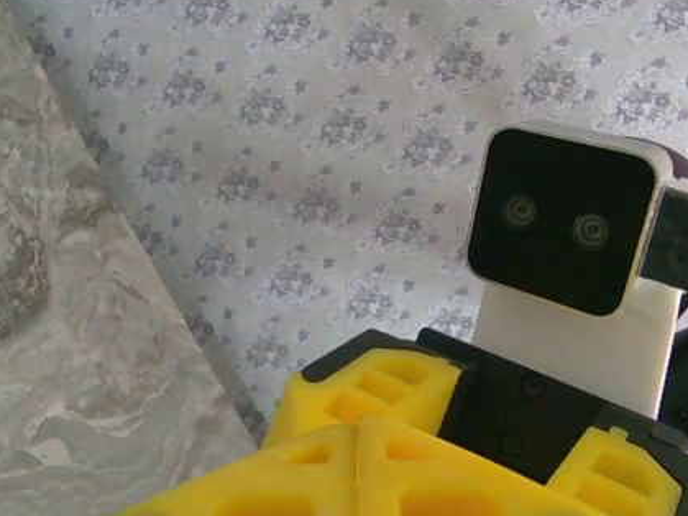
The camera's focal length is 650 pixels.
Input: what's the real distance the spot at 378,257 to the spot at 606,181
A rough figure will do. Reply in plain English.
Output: The segment joining the spot at 378,257 and the spot at 606,181 has a length of 53 centimeters.
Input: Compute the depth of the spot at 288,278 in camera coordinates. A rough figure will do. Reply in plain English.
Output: The spot at 288,278 lies at roughly 70 centimeters from the camera.
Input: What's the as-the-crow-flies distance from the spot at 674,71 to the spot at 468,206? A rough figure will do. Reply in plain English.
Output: The real-world distance between the spot at 674,71 and the spot at 468,206 is approximately 23 centimeters.
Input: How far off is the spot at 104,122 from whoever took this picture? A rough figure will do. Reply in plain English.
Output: The distance from the camera to the spot at 104,122 comes out to 69 centimeters.
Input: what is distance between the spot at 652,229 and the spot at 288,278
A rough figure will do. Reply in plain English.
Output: Measured in 3D, the distance from the spot at 652,229 to the spot at 288,278 is 57 centimeters.
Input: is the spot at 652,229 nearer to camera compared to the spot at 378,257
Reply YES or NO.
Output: YES
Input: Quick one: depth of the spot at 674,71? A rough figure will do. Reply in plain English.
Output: Looking through the camera, the spot at 674,71 is about 58 centimeters away.
